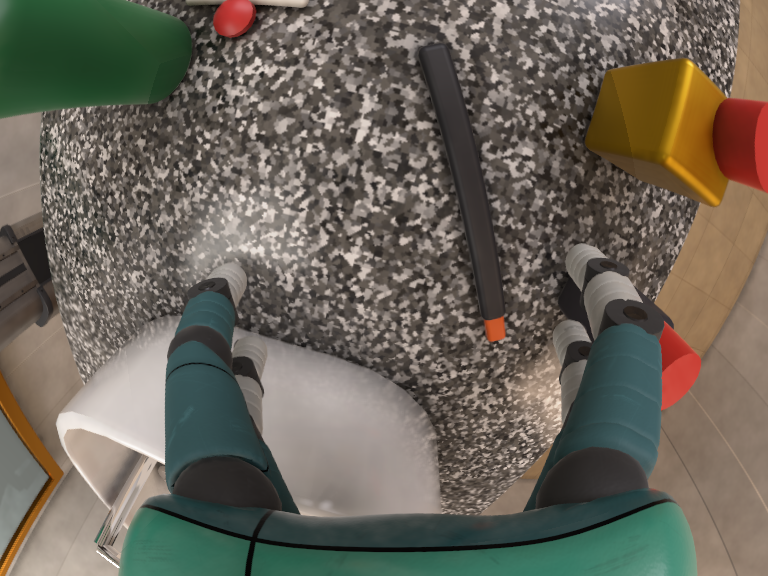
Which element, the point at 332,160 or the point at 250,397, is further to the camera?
the point at 332,160

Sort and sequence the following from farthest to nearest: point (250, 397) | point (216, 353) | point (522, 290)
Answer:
point (522, 290)
point (250, 397)
point (216, 353)

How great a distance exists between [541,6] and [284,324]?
0.935 feet

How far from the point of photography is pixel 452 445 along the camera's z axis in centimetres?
30.0

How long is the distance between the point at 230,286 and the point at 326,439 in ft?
0.374

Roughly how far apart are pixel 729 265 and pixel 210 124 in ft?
6.787

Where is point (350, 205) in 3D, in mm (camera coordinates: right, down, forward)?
(-21, -51, 201)

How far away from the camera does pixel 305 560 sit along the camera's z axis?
0.025 m

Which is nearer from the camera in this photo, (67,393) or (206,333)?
(206,333)

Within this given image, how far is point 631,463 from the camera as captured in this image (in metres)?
0.034

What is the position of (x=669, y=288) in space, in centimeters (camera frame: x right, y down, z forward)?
(130.0, 0.2, 111.8)

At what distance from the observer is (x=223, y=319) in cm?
9.3

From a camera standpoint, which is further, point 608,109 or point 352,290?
point 352,290

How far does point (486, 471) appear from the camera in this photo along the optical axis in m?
0.323

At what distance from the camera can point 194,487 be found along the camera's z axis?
0.038 m

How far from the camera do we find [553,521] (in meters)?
0.029

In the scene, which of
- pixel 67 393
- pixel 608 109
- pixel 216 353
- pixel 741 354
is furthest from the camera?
pixel 741 354

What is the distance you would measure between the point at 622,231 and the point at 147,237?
1.188 feet

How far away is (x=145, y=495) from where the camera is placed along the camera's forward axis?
0.300 meters

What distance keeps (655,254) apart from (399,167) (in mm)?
211

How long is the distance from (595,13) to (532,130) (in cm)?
10.2

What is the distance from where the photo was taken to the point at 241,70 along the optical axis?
0.533 ft

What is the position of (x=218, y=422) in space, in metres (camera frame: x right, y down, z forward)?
(-0.029, 0.024, 0.051)
